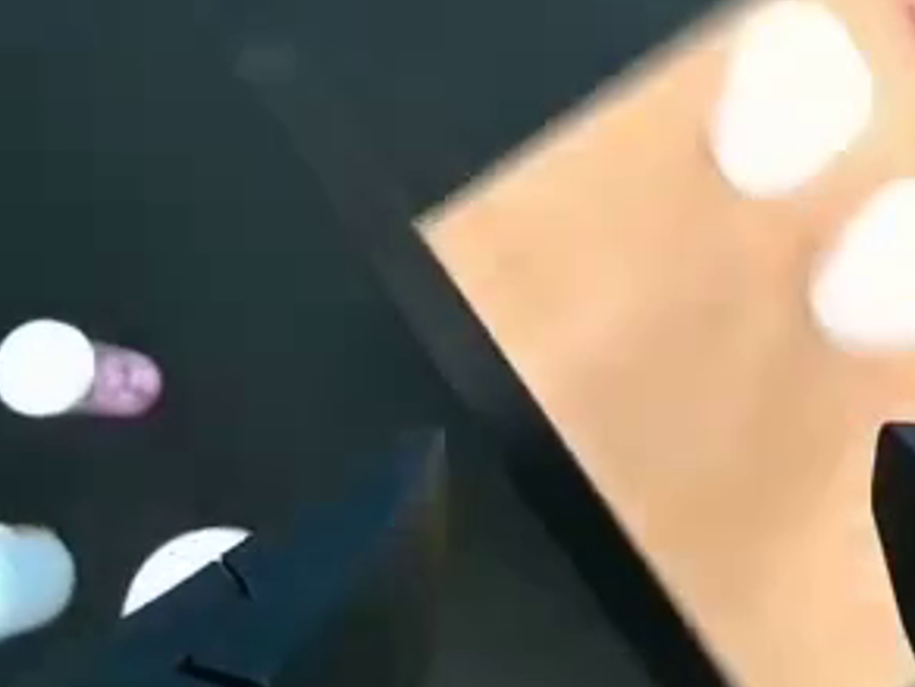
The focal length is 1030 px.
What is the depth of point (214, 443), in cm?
34.4
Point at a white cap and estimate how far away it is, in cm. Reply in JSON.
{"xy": [42, 371], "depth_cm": 28.3}
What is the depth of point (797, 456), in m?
0.308
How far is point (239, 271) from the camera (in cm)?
35.3
